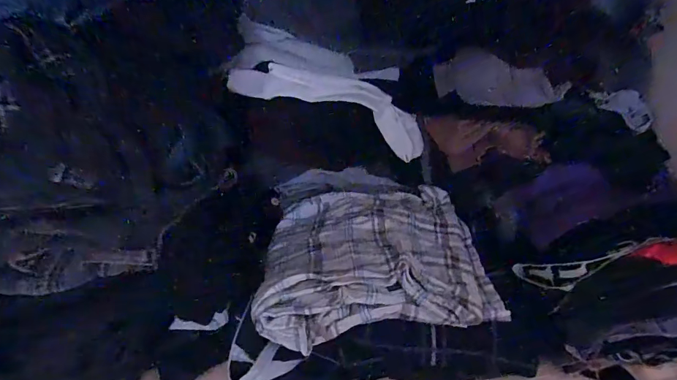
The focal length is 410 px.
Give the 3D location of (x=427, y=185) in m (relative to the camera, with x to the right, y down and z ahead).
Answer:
(0.118, -0.006, 0.540)

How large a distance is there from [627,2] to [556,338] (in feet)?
1.185

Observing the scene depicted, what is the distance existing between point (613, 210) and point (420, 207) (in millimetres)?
203

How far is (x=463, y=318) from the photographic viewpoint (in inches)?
14.45

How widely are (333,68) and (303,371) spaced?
1.215 feet

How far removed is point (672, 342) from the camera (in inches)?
13.34

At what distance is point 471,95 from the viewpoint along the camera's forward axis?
49.3 cm

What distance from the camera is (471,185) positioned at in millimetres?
506

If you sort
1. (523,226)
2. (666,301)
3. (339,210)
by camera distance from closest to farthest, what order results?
(666,301) < (523,226) < (339,210)

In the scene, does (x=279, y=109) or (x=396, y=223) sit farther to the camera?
(x=279, y=109)

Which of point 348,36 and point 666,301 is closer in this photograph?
point 666,301

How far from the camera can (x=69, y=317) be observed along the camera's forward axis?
1.180 ft

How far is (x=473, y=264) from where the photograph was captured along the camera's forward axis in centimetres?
44.4

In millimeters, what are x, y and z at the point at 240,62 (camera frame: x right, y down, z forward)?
(-125, -162, 517)

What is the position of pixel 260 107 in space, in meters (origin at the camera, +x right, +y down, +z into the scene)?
(-0.105, -0.111, 0.548)

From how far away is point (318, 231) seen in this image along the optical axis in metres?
0.495

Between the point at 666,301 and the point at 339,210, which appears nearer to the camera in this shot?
the point at 666,301

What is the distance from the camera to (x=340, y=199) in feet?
1.795

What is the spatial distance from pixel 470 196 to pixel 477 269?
10.2 centimetres

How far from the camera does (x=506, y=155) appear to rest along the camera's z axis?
482mm

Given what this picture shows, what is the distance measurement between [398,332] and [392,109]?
0.290 m

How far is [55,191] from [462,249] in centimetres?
40.3

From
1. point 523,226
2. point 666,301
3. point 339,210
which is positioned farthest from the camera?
point 339,210
